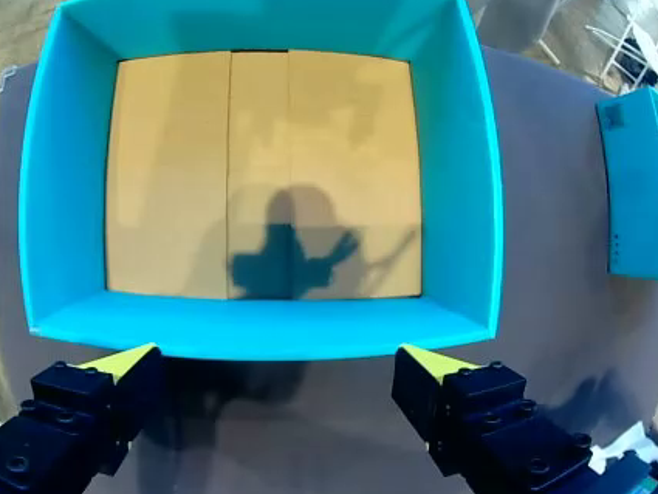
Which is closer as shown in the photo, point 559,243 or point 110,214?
point 110,214

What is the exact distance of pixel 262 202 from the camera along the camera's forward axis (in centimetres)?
33.1

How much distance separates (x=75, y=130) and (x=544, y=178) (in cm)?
58.1

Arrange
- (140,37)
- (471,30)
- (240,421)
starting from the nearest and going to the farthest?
(471,30) < (140,37) < (240,421)

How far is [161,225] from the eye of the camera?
31.5 centimetres

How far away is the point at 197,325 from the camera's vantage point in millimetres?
242

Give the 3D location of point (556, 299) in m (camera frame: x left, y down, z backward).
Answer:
(-0.351, 0.084, -0.408)

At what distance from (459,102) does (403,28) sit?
0.341ft

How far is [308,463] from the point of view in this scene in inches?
14.27

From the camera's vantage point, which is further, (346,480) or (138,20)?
(346,480)

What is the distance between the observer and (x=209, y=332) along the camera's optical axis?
9.04 inches

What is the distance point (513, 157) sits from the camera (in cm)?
38.1

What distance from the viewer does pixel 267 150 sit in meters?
0.328

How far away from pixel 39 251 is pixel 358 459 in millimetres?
434

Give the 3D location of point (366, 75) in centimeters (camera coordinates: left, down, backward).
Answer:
(-4.8, -19.5, -33.9)

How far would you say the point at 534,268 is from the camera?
1.299 feet

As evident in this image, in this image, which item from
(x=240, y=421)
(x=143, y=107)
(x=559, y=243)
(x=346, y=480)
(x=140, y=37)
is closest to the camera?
(x=140, y=37)

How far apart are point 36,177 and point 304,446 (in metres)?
0.414

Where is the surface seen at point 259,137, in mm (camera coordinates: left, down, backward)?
(72, -116, -325)

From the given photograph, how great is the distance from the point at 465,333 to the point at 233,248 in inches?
9.27

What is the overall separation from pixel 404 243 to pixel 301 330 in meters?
0.166

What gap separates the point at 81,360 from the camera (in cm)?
30.8

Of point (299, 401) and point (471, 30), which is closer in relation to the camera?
point (471, 30)
